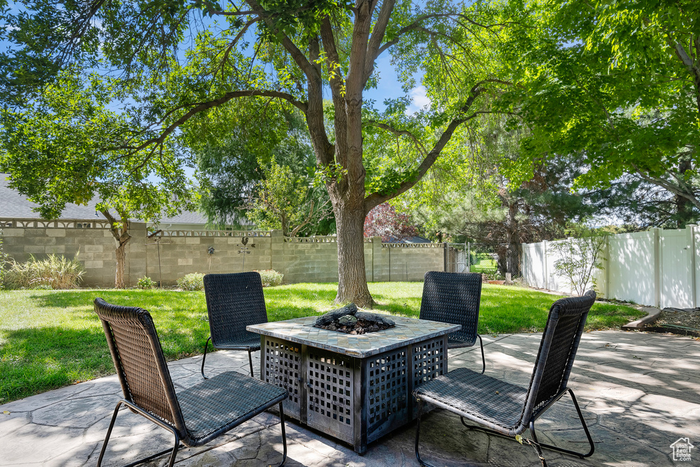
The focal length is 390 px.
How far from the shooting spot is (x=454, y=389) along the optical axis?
2.40 meters

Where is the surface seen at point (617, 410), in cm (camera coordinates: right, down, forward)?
(208, 138, 304)

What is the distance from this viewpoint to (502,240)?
56.7ft

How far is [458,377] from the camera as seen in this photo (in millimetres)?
2633

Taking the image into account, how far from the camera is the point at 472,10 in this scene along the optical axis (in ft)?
27.0

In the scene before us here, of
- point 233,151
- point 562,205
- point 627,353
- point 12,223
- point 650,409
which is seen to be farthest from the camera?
point 233,151

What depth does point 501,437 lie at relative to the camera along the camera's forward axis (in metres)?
2.66

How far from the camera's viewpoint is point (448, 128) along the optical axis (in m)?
8.29

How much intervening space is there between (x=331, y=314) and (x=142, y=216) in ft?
25.9

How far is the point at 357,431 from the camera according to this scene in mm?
2396

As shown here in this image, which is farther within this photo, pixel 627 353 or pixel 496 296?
pixel 496 296

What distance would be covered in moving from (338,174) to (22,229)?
7.95 metres

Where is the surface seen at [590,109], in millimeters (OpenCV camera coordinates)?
(4020, -2081, 6531)

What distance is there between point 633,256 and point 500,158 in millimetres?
3698

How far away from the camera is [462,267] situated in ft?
58.6

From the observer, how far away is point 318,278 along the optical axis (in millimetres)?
13680

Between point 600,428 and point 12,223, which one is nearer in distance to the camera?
point 600,428

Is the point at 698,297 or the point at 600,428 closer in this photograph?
the point at 600,428

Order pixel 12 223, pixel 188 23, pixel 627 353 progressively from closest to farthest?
pixel 627 353 < pixel 188 23 < pixel 12 223

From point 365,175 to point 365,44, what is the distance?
88.6 inches

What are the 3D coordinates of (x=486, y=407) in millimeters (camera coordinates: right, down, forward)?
(755, 965, 2162)

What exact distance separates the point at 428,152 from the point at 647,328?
213 inches

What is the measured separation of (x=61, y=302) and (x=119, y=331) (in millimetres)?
6481
